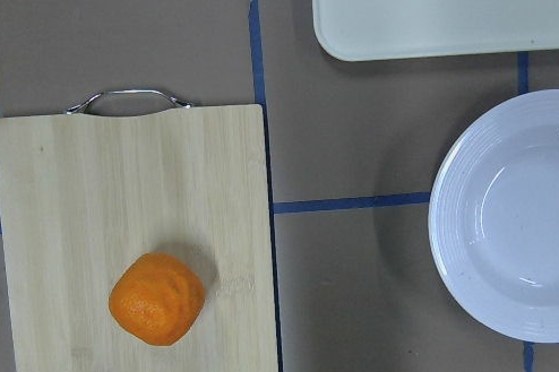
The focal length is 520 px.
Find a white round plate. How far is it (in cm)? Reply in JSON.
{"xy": [539, 236], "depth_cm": 48.8}
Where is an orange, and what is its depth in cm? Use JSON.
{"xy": [156, 299], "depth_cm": 42.8}
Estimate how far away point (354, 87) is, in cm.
47.3
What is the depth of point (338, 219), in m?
0.485
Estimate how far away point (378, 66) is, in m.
0.472
